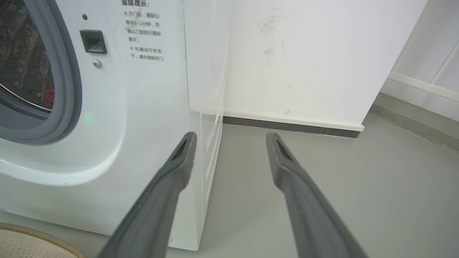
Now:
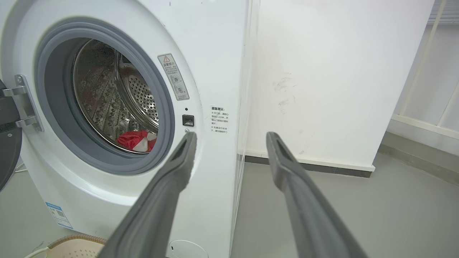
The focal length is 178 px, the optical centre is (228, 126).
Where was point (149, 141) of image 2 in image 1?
hidden
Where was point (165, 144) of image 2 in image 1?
[71, 93]
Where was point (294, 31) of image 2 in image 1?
out of view
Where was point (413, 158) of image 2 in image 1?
[401, 118]
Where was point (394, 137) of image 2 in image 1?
[382, 96]
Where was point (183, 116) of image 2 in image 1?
[83, 33]
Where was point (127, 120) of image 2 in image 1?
hidden
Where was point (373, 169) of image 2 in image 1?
[361, 129]
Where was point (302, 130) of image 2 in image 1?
[289, 86]
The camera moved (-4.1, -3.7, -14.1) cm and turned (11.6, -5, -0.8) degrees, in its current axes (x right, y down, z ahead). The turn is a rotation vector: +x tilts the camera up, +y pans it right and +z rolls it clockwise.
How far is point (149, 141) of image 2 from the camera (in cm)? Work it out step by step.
Match in image 1: hidden, so can't triangulate
Depth ~ 61.7 cm
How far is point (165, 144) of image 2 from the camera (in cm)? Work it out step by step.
Match in image 1: (71, 93)
Lens distortion: too large to triangulate
Depth ~ 37.0 cm
